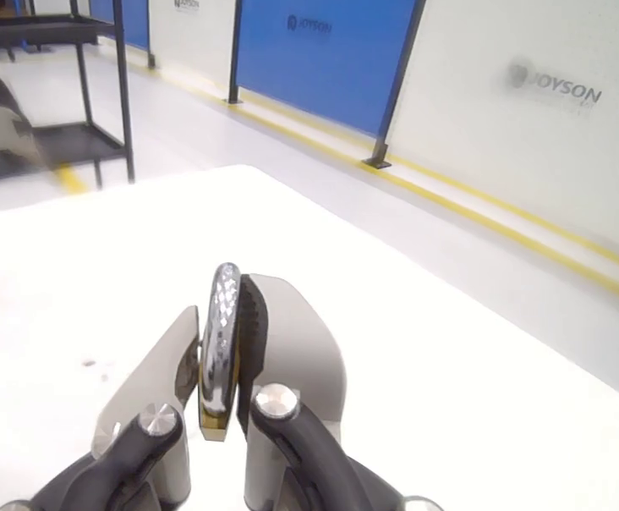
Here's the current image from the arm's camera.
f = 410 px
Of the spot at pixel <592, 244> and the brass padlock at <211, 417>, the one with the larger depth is the spot at pixel <592, 244>.
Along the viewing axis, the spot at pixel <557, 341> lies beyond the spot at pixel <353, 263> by 93.2 centimetres.
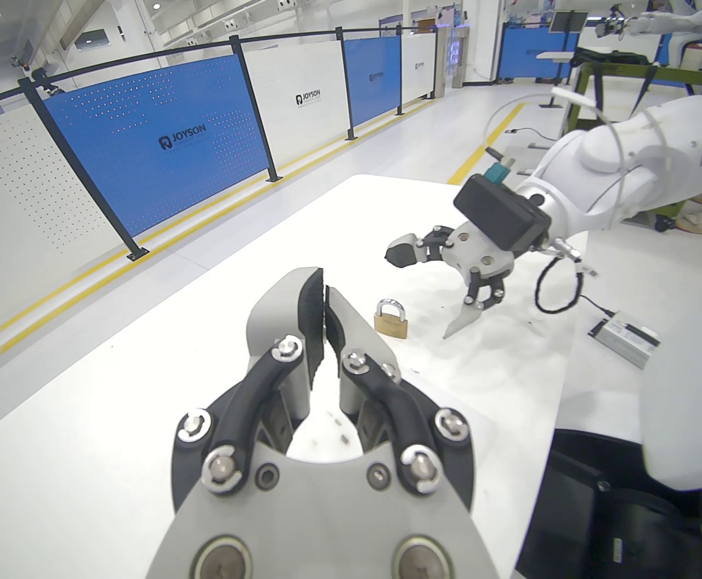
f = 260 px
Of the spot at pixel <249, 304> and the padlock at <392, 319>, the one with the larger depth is the spot at pixel <249, 304>.
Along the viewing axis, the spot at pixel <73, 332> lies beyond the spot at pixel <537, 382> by 108.0 centimetres.
